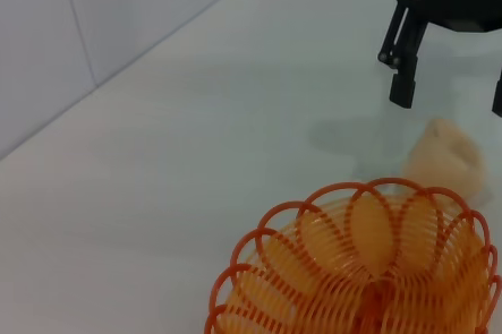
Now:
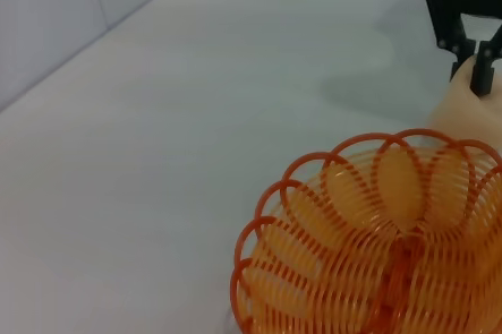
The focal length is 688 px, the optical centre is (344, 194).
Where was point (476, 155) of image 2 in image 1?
[445, 203]
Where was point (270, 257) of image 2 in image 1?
[245, 303]
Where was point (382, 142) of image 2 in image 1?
[354, 190]
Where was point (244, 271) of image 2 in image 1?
[218, 317]
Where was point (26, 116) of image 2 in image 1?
[14, 171]
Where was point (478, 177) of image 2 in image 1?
[446, 222]
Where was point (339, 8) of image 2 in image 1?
[318, 63]
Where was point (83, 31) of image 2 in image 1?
[71, 89]
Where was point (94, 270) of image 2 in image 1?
[76, 320]
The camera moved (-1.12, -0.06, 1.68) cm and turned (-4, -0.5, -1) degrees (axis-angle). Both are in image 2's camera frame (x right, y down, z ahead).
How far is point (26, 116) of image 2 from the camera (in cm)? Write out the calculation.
Same point in image 1: (14, 171)
Lens distortion: small
With the camera's turn undone = (14, 171) rotated by (4, 0.5, 1) degrees = (21, 117)
Parallax in x = 21 - 26 = -5 px, too small to triangulate
Depth ≈ 52.1 cm
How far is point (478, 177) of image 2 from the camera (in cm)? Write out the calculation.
Same point in image 1: (446, 222)
Lens distortion: small
With the camera's turn undone = (446, 222) rotated by (4, 0.5, 1) degrees = (452, 176)
Parallax in x = 452 - 478 = -26 px
Pixels from centre = 452 - 344 = 108 px
Depth = (focal length * move right - pixels from centre * move ahead) / parallax = (688 * (-1.12) - 108 * 1.68) / (-26) = (-770.56 - 181.44) / (-26) = -952 / (-26) = 36.6 cm
